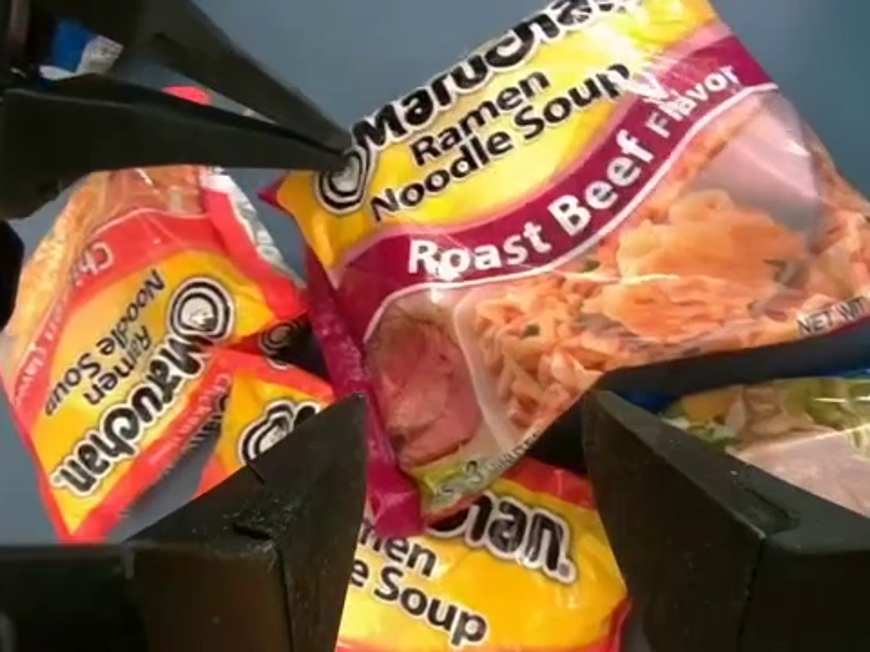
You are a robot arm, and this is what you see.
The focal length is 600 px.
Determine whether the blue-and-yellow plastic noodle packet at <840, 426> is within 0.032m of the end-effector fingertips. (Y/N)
N
